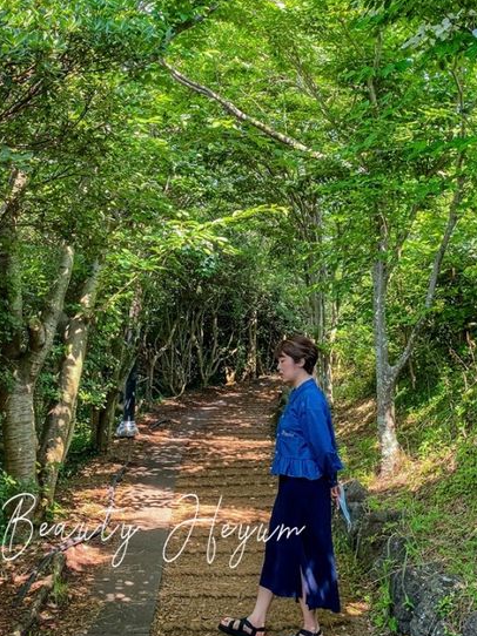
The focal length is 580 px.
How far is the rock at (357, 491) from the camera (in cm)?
566.8
